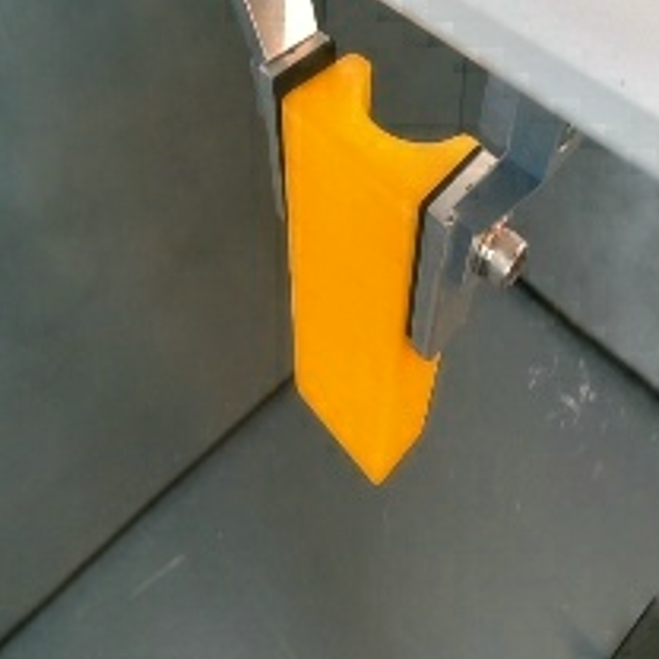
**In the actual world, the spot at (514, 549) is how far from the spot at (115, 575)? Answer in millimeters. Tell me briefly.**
distance from the spot at (514, 549) to the spot at (115, 575) is roughly 216 millimeters

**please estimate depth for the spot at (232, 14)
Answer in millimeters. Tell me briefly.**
The spot at (232, 14) has a depth from the camera of 294 millimeters.

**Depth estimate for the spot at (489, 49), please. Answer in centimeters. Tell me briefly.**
The spot at (489, 49) appears at a camera distance of 7.7 centimeters.

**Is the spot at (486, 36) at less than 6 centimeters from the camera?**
no

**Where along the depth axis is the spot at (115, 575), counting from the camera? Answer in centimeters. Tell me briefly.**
The distance from the camera to the spot at (115, 575) is 25.7 centimeters.

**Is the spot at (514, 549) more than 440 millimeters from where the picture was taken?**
no

